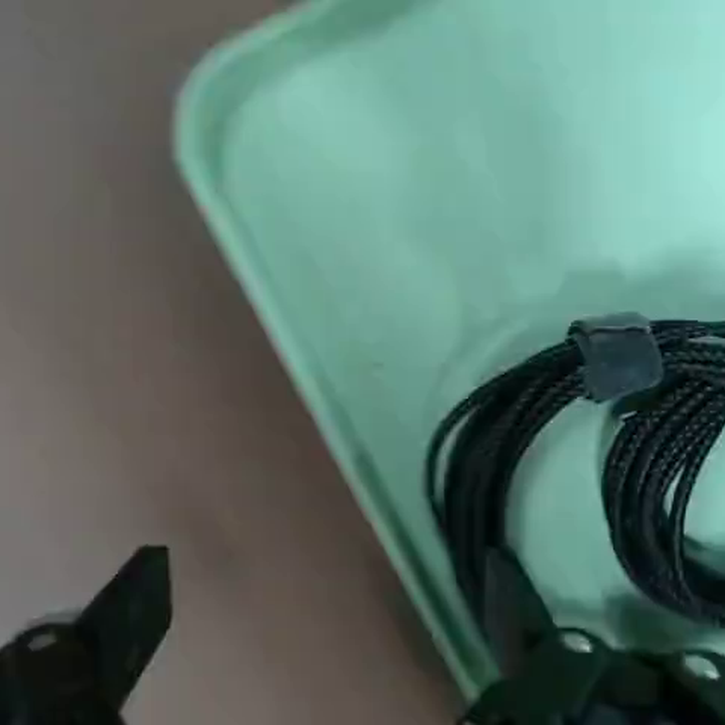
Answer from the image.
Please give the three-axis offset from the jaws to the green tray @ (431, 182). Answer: To touch the green tray, the robot must shift its gripper 1.3 inches to the right, 4.4 inches up and 2.8 inches forward.
